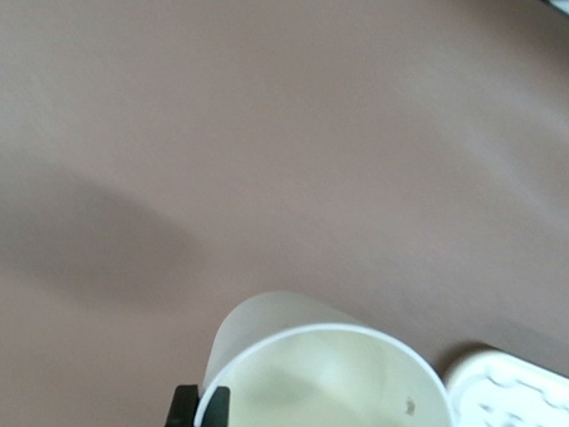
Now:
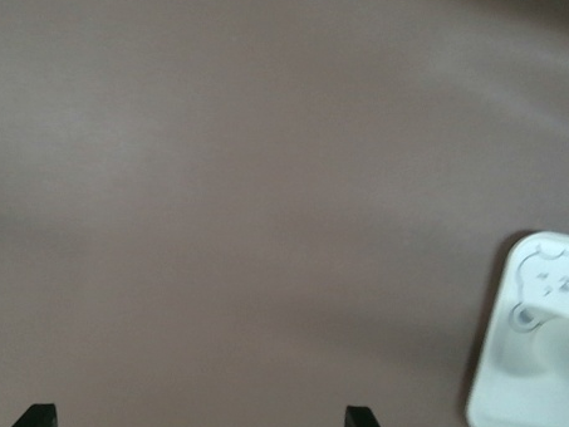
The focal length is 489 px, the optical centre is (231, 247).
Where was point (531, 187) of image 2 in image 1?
[496, 287]
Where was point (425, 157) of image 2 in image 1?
[368, 217]
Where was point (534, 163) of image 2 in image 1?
[506, 256]
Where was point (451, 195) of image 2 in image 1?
[392, 277]
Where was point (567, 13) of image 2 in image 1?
out of view
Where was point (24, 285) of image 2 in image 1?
out of view
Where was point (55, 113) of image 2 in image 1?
out of view
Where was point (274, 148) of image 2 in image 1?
[153, 157]
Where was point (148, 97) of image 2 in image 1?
out of view
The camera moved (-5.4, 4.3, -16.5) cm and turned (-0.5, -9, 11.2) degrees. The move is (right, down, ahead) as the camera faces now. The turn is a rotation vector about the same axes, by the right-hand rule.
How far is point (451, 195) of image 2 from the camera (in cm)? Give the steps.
Same point in image 1: (392, 277)
Lens distortion: small
Corrected for the turn = (392, 277) rotated by (0.5, 9, -11.2) degrees = (485, 233)
Shift in y = 233 − 195 = 38 px
Pixels from centre = 233 − 247 = -14 px
Depth = (focal length × move down − pixels from centre × move ahead) / shift = (489 × 4.3 − (-14) × (-16.5)) / 38 = (2102.7 − 231) / 38 = 1871.7 / 38 = 49.3 cm
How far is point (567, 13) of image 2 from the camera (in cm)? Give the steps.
Same point in image 1: out of view, so can't triangulate
Depth by eye ≈ 45.8 cm
